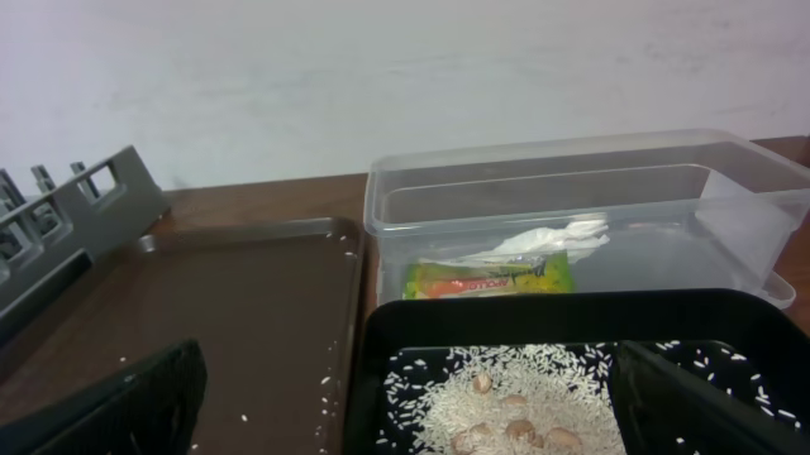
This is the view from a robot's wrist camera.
**Question:** Would the hand remain short of the green-and-orange wrapper at [487, 278] following a 50 centimeters forward move along its axis? True or false?
**Answer:** False

**Question:** How far do the fingertips need to slide left or right to match up with the green-and-orange wrapper at [487, 278], in cm? Just the number. Count right as positive.
**Answer:** 6.7

